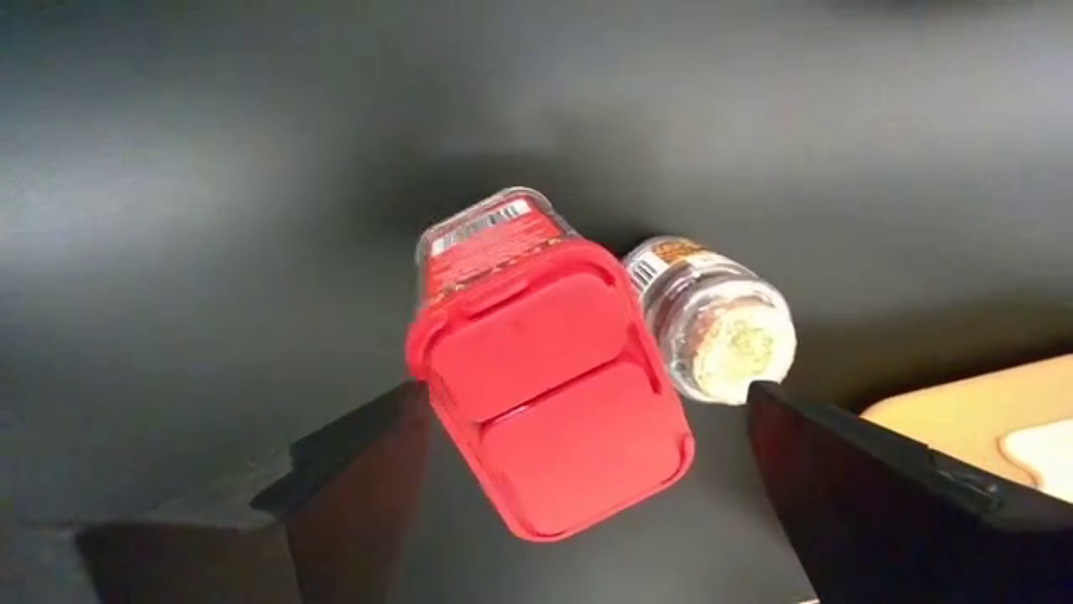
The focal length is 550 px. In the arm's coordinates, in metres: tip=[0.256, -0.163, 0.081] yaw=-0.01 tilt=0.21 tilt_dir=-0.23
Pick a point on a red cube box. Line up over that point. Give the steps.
Red cube box: pixel (545, 395)
Going straight down, the gripper lands at: (586, 393)
Gap right in the picture ~ -0.009 m
Gap up in the picture ~ 0.000 m
Picture right, in the arm's axes = (cos(yaw), sin(yaw)) = (cos(-0.01), sin(-0.01)) = (1.000, -0.010)
Picture up, in the arm's axes = (-sin(yaw), cos(yaw)) = (0.010, 1.000)
Move = gap right * picture right + gap up * picture up = -0.009 * (1.000, -0.010) + 0.000 * (0.010, 1.000) = (-0.009, 0.000) m
Target = tip + move = (0.256, -0.163) + (-0.009, 0.000) = (0.247, -0.163) m
Length of the move = sqrt((-0.009)**2 + 0.000**2) = 0.009 m
Lined up to begin with (within 0.02 m)? 0.009 < 0.02, so yes
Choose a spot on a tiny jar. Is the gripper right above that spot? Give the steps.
Tiny jar: pixel (713, 319)
Going straight down, the gripper lands at: (586, 393)
Gap right in the picture ~ 0.041 m
Gap up in the picture ~ 0.001 m
Picture right, in the arm's axes = (cos(yaw), sin(yaw)) = (cos(-0.01), sin(-0.01)) = (1.000, -0.010)
Picture up, in the arm's axes = (-sin(yaw), cos(yaw)) = (0.010, 1.000)
Move = gap right * picture right + gap up * picture up = 0.041 * (1.000, -0.010) + 0.001 * (0.010, 1.000) = (0.041, 0.001) m
Target = tip + move = (0.256, -0.163) + (0.041, 0.001) = (0.297, -0.162) m
Length of the move = sqrt(0.041**2 + 0.001**2) = 0.041 m
Lined up (within 0.02 m)? 0.041 >= 0.02, so no
